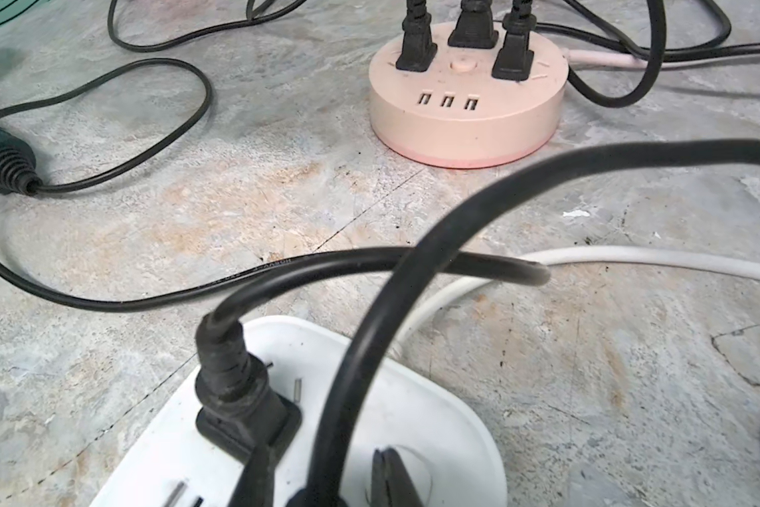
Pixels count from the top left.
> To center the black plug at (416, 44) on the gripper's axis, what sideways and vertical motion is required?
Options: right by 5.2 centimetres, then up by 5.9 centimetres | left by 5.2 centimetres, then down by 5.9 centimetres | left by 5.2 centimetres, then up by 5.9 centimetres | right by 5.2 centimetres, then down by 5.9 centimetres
right by 5.2 centimetres, then up by 5.9 centimetres
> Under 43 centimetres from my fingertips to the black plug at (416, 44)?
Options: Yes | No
Yes
